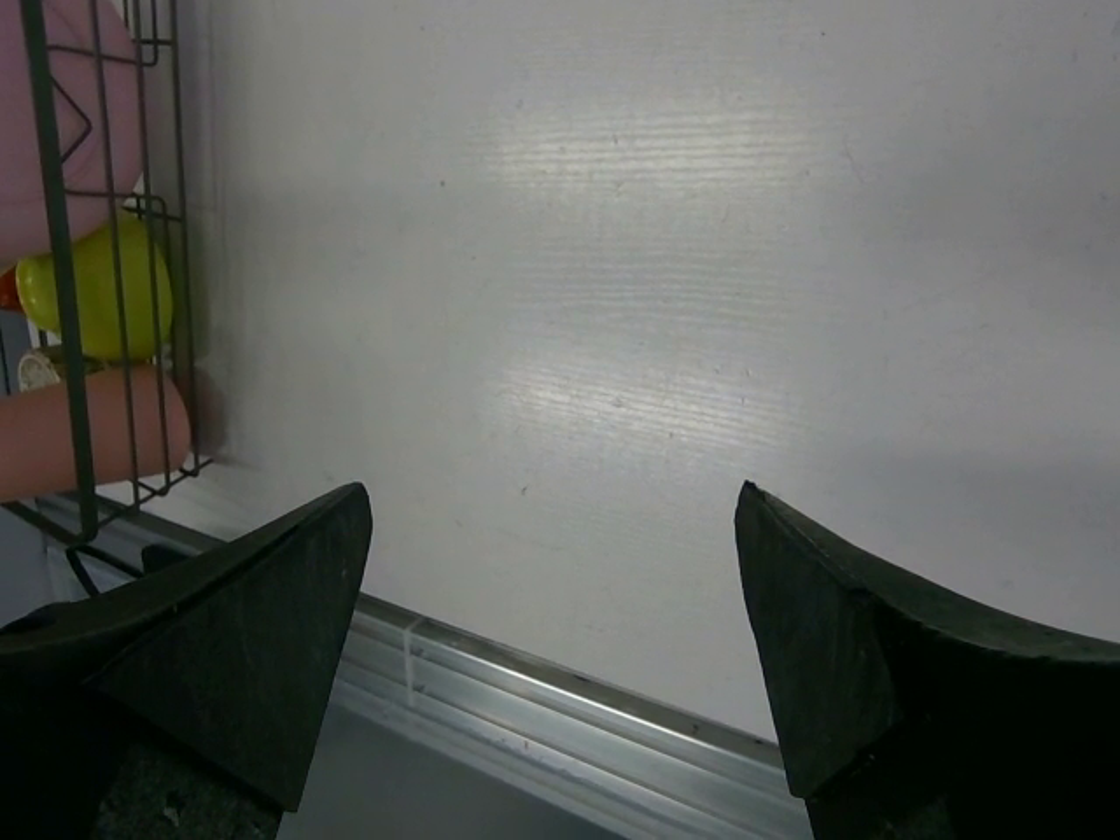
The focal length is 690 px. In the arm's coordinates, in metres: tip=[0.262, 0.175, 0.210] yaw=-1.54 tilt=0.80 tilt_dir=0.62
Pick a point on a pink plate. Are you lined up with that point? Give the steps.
Pink plate: pixel (25, 237)
Going straight down, the gripper lands at: (779, 368)
Offset right in the image: about -0.418 m
Offset up in the image: about 0.062 m
Image right, in the arm's axes = (cos(yaw), sin(yaw)) = (cos(-1.54), sin(-1.54)) = (0.031, -1.000)
Image up, in the arm's axes = (-sin(yaw), cos(yaw)) = (1.000, 0.031)
Move = offset right * image right + offset up * image up = -0.418 * (0.031, -1.000) + 0.062 * (1.000, 0.031) = (0.049, 0.420) m
Goal = tip + move = (0.262, 0.175) + (0.049, 0.420) = (0.311, 0.595) m
Distance to move = sqrt(0.049^2 + 0.420^2) = 0.423 m
Lined up (within 0.02 m)? 0.423 >= 0.02, so no
